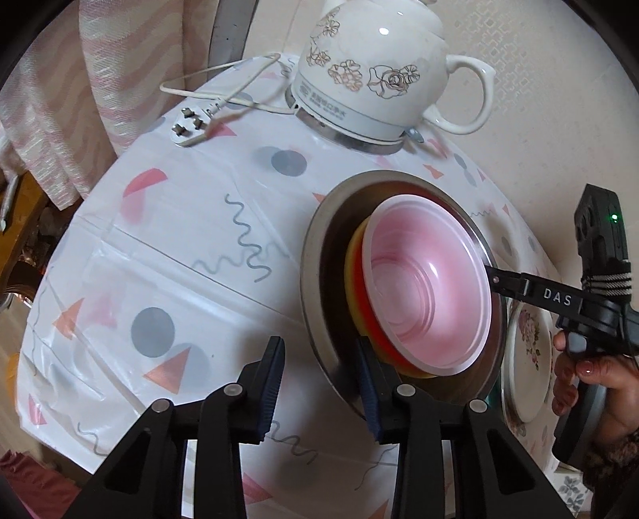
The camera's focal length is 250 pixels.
spatial distance the pink bowl at (429, 290) to the steel basin at (320, 280)	10 centimeters
the spot at (501, 281) depth value	14 centimeters
deeper of the spot at (124, 320) and the spot at (410, 287)	the spot at (410, 287)
closest between the spot at (427, 155) and the tabletop at (160, 260)	the tabletop at (160, 260)
the kettle at (376, 76)/the steel basin at (320, 280) farther from lens	the kettle
